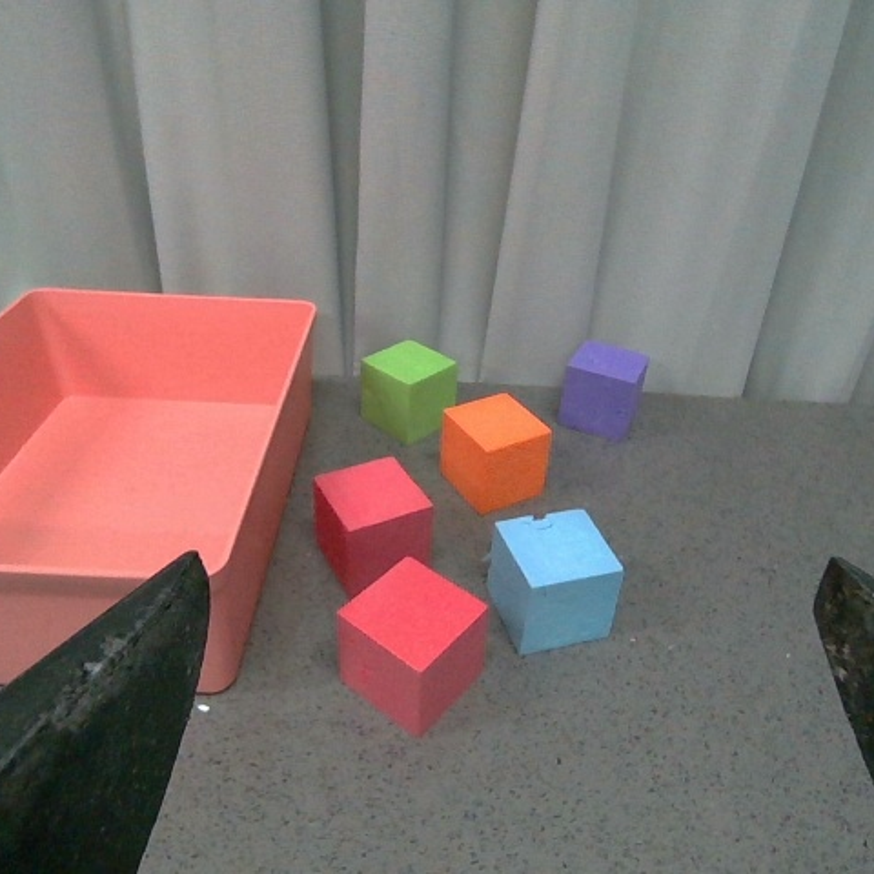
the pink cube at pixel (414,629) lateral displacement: 2.3 cm left
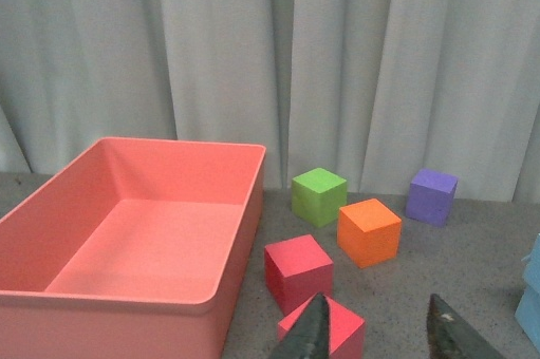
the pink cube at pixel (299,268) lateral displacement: 4.6 cm left
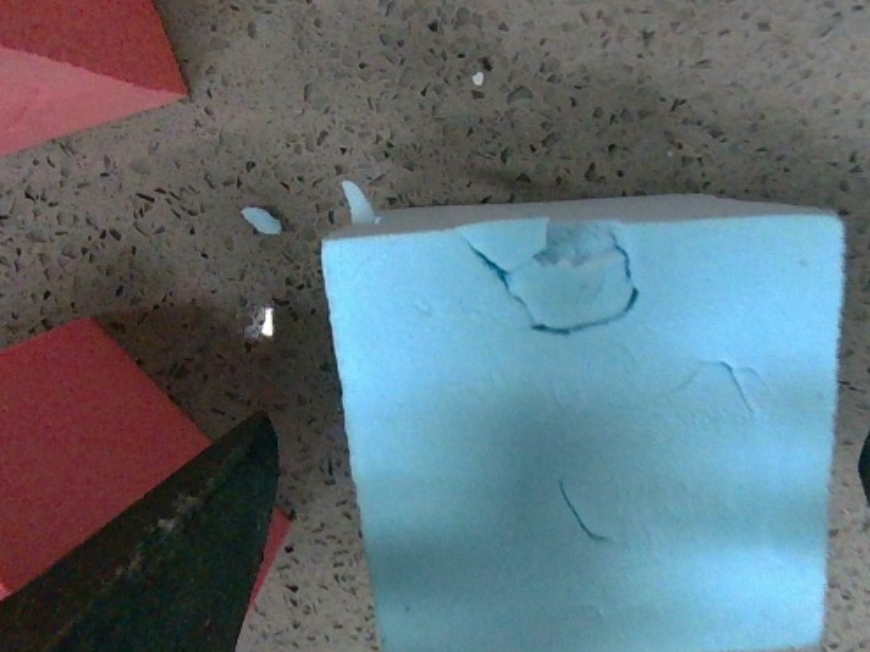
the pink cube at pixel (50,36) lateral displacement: 6.5 cm left
